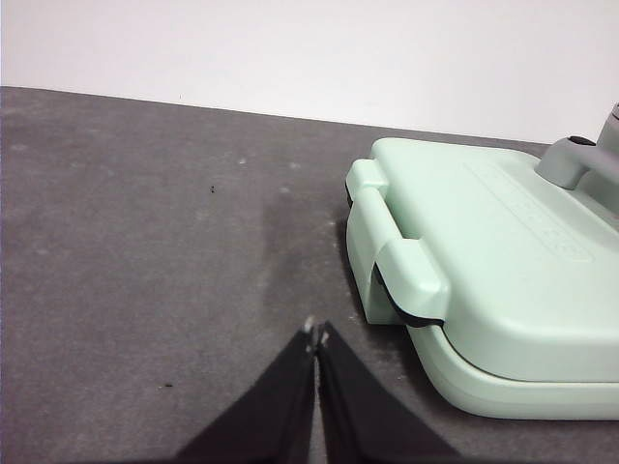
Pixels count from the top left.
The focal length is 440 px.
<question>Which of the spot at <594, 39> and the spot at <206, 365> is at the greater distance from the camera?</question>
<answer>spot at <594, 39></answer>
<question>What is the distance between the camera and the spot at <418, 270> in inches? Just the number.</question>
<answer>9.5</answer>
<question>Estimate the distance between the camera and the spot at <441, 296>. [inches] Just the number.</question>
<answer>9.1</answer>
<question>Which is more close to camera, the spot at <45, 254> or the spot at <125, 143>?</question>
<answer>spot at <45, 254></answer>
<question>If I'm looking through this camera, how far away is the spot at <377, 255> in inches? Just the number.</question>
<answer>10.8</answer>
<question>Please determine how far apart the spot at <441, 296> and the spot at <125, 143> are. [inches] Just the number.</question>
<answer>17.2</answer>
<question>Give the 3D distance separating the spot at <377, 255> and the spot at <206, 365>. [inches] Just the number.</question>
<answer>4.9</answer>
